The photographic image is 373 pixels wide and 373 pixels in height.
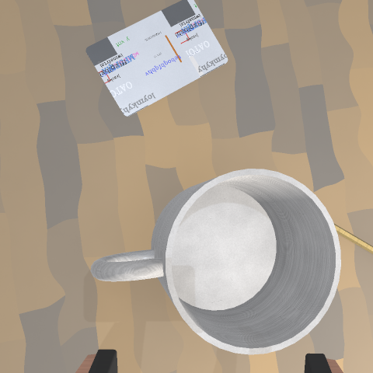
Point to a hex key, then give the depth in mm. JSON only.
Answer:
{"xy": [363, 245], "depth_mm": 307}

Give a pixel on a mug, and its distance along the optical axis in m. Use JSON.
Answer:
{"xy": [241, 260], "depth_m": 0.292}

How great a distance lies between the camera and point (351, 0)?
12.74 inches

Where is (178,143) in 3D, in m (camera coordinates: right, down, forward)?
(-0.005, -0.030, 0.294)

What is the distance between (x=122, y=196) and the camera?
0.937 feet

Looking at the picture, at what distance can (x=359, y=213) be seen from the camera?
1.027 feet

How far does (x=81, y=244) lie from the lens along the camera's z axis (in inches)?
11.00

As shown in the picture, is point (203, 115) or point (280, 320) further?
point (203, 115)

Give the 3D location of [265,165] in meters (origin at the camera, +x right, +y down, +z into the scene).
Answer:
(0.057, -0.016, 0.303)

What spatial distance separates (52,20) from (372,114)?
9.56 inches

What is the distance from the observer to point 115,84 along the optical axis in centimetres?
28.9

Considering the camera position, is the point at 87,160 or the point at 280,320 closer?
the point at 280,320

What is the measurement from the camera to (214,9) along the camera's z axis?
0.30 m

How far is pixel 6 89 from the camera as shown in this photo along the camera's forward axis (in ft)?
0.91

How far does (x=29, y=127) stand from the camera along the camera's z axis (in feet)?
0.92

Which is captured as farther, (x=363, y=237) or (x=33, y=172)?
(x=363, y=237)

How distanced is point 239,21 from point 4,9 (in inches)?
6.30

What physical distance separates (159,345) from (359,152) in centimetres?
20.3

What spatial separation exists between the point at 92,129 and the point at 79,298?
111 mm

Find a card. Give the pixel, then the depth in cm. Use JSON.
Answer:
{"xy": [157, 56], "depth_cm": 29.5}
